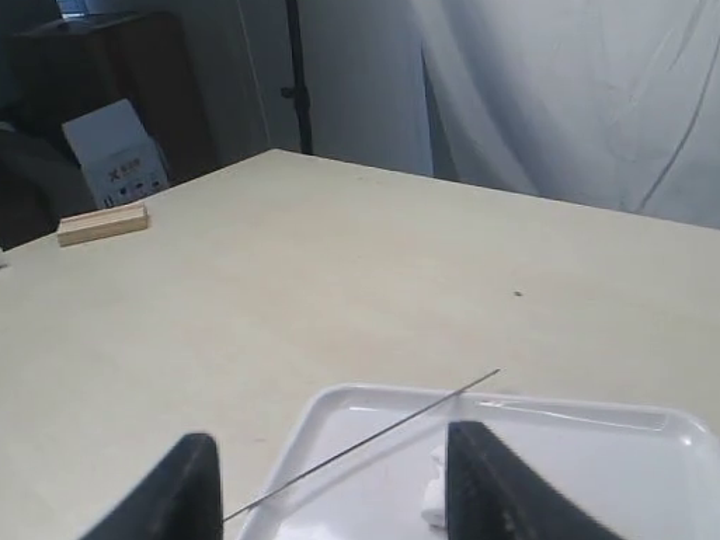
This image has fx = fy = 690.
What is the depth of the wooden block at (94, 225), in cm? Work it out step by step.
Real span ≈ 12.0 cm
Opposite edges: (56, 234), (148, 214)
Span in the image = √((148 - 56)² + (234 - 214)²) = 94 px
Depth = focal length × real span / span in the image = 690 × 12.0 / 94 = 88.1 cm
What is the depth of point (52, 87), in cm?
205.5
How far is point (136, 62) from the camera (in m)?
1.85
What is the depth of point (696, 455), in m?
0.41
